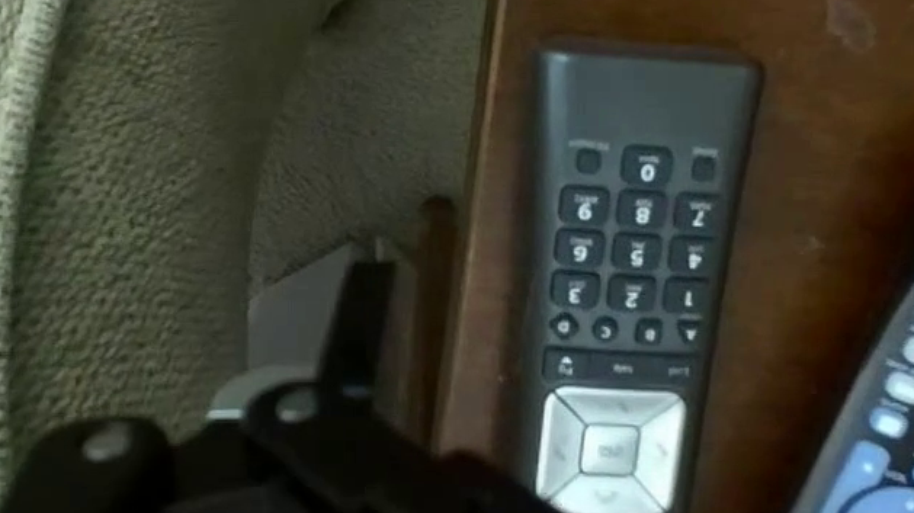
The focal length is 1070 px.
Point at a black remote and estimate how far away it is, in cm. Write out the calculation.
Pixel: (647, 108)
Endpoints: (529, 280), (720, 294)
Span in the image = √((720 − 529)² + (294 − 280)²) = 192 px
True span ≈ 4.4 cm
Distance from the camera = focal length × true span ÷ span in the image = 1070 × 4.4 ÷ 192 = 24.5 cm
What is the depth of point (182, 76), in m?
0.266
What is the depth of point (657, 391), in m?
0.248
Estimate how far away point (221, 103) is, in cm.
29.1
